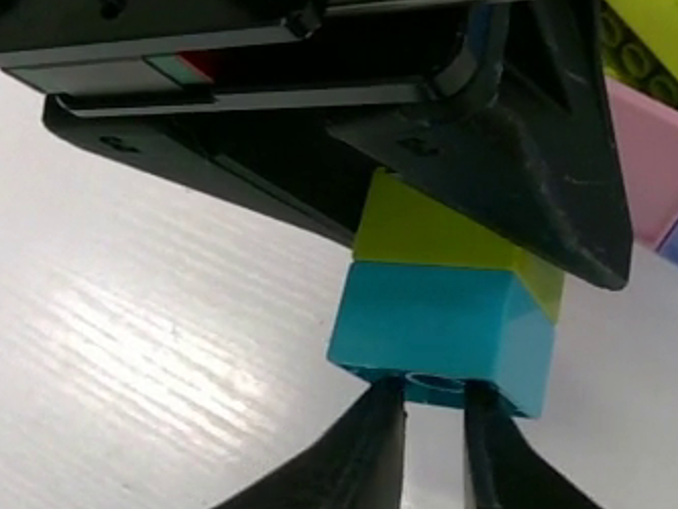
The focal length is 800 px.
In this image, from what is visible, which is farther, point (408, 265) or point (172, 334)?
point (172, 334)

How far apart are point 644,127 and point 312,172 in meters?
0.120

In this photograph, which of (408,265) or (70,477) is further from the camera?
(70,477)

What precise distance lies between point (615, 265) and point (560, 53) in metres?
0.042

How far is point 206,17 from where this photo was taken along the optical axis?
0.082 m

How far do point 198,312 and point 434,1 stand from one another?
8.52 inches

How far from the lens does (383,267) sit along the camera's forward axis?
0.468 ft

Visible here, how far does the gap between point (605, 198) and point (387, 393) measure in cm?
5.2

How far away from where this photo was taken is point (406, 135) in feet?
0.310

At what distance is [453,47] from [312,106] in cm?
2.2

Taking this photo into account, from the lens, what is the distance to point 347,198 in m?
0.149

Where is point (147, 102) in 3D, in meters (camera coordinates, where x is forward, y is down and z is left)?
(0.104, -0.019, 0.023)

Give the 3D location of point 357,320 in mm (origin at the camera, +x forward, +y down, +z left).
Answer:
(141, 12, -3)

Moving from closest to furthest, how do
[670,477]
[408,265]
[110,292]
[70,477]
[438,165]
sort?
[438,165]
[408,265]
[670,477]
[70,477]
[110,292]

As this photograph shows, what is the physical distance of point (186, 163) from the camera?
0.410 ft

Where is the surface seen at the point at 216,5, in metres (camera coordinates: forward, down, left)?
(0.082, -0.024, 0.012)

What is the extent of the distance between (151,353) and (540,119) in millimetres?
191

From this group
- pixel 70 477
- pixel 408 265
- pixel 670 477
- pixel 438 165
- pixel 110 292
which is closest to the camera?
pixel 438 165

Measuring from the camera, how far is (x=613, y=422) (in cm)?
25.3

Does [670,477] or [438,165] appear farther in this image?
[670,477]

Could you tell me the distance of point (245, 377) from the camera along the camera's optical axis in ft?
0.893

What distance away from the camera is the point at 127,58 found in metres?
0.093

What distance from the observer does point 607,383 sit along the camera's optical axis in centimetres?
25.7
